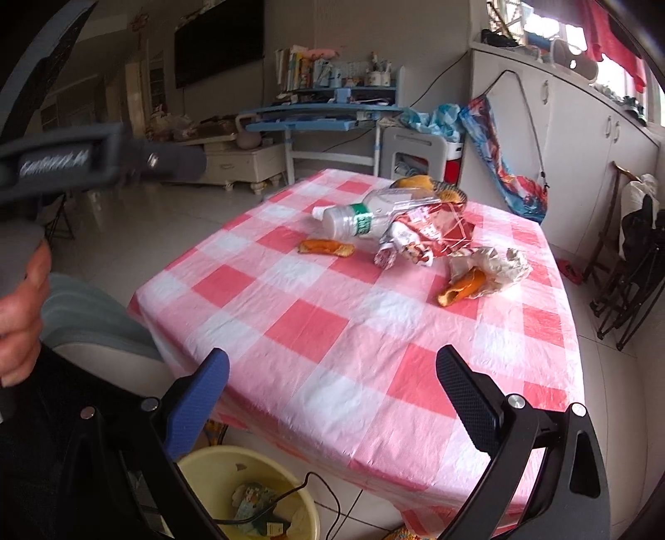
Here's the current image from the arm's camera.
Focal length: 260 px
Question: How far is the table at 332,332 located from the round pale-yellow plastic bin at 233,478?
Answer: Best guess: 385 millimetres.

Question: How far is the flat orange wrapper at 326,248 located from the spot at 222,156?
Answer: Best guess: 1620 millimetres.

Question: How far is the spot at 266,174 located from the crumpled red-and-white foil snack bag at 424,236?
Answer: Best guess: 1508 millimetres.

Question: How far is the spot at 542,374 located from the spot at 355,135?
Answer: Best guess: 1551 millimetres.

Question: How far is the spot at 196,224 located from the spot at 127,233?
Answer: Best guess: 632 millimetres.

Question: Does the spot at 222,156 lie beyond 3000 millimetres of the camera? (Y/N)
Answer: N

